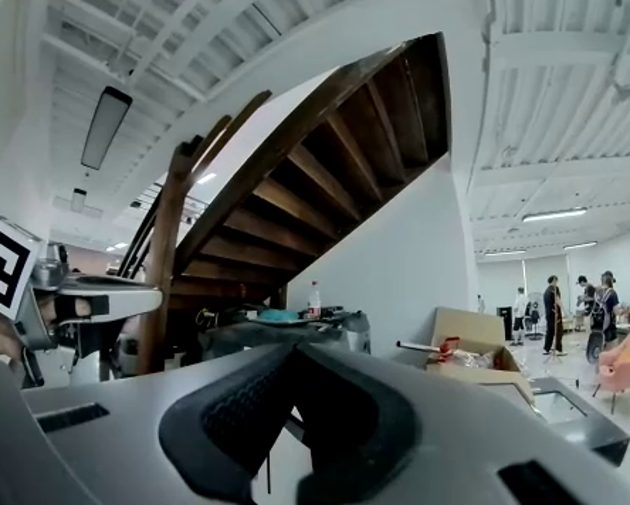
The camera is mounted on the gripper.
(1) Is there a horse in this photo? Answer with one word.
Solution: No
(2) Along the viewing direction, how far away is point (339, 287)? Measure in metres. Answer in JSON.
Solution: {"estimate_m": 2.09}
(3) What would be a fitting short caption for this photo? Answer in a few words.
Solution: Gripper view beneath a wooden staircase
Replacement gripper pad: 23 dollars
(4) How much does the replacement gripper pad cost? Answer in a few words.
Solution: 23 dollars
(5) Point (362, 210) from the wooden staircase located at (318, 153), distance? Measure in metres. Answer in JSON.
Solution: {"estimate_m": 0.89}
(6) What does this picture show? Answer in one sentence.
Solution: A wide-angle view past a gripper shows the underside of a dark wooden staircase in a white room, with an open cardboard box and several people in the background on the right.
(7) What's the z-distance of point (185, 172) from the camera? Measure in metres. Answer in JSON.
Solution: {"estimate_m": 1.36}
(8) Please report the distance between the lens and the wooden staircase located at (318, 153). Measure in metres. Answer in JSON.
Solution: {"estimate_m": 1.28}
